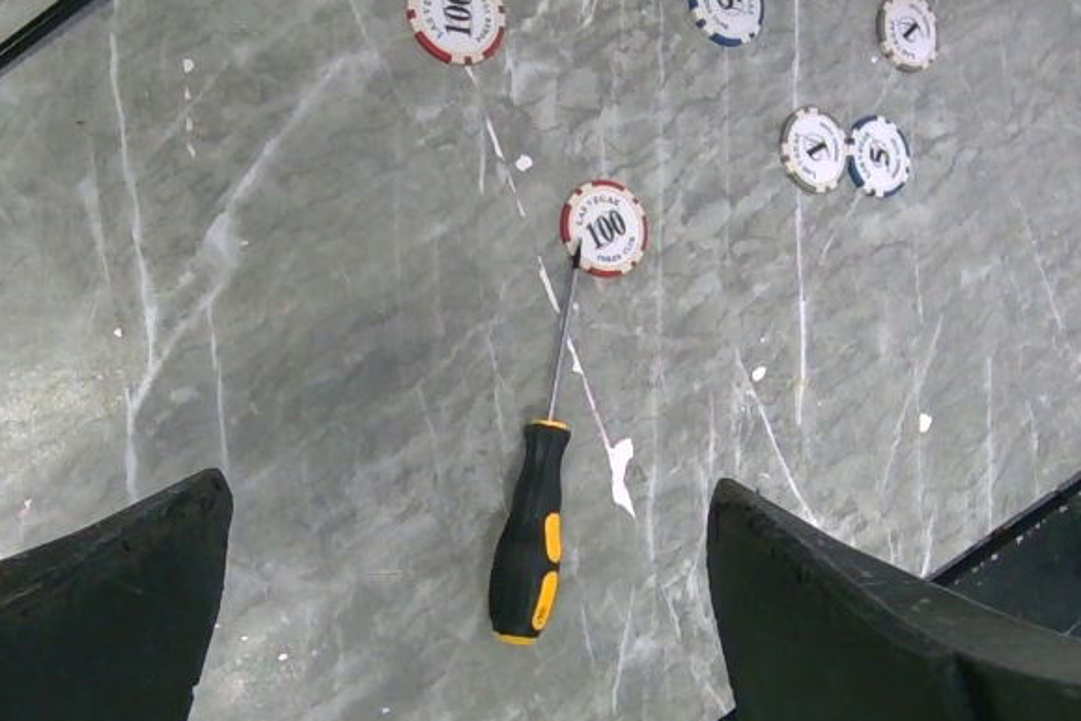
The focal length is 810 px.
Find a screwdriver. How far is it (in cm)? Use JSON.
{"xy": [527, 559], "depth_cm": 29.8}
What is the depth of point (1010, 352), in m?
0.429
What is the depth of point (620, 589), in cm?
33.9
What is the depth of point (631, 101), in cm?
34.3
